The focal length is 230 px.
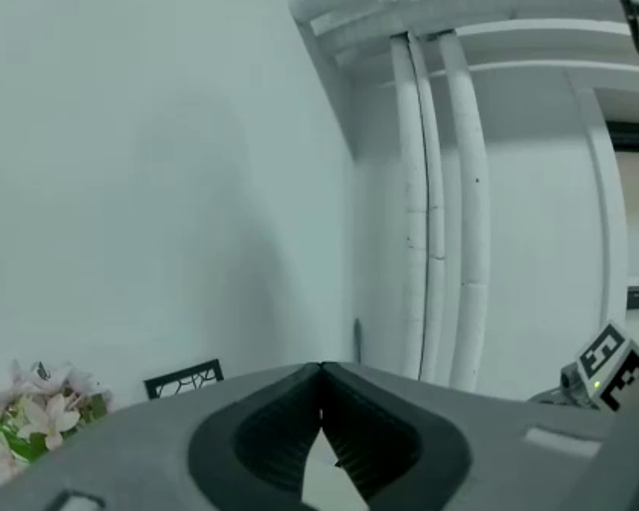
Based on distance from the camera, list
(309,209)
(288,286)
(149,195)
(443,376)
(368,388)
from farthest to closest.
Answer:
(443,376) > (309,209) > (288,286) > (149,195) > (368,388)

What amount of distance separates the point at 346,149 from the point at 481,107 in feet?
2.05

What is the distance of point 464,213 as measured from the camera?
0.63 m

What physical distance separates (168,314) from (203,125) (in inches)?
14.63

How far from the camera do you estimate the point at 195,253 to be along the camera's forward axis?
404mm

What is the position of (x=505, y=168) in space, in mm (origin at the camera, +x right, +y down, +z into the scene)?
(733, -344, 721)

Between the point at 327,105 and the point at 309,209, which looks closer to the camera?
the point at 309,209

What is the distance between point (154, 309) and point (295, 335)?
415 mm

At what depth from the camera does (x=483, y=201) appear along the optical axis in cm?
59.0

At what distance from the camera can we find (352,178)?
3.291 ft

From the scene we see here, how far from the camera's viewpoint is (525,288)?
69.9 centimetres

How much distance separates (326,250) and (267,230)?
292 millimetres

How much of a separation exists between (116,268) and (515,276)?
1.15 meters

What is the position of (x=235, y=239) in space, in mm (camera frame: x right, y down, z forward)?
(-185, -35, 485)

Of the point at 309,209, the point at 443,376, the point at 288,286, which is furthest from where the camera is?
the point at 443,376

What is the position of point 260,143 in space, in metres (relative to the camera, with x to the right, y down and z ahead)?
(-0.149, -0.285, 0.540)

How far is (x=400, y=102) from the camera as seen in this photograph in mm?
724

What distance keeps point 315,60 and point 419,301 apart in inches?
38.87

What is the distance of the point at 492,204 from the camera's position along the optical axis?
75.6 cm

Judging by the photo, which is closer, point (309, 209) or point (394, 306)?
point (309, 209)

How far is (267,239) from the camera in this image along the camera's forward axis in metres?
0.57

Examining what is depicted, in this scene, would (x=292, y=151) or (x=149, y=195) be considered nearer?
(x=149, y=195)

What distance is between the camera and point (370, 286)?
1.01 metres
